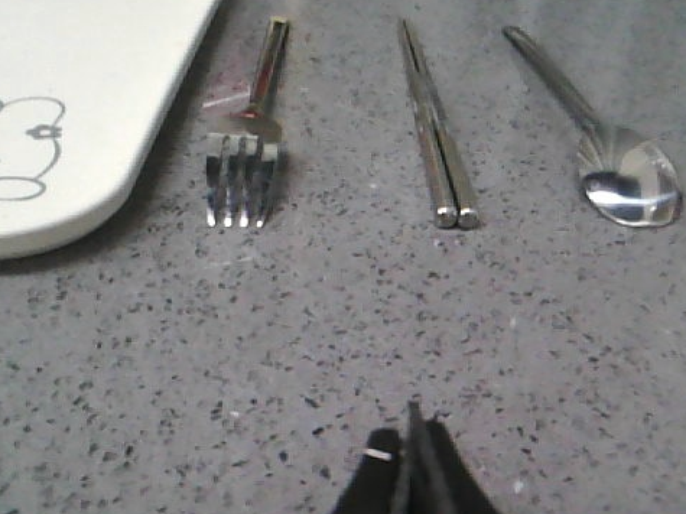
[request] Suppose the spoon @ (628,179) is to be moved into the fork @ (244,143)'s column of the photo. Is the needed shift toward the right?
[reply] no
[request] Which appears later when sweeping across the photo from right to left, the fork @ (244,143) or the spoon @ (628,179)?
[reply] the fork
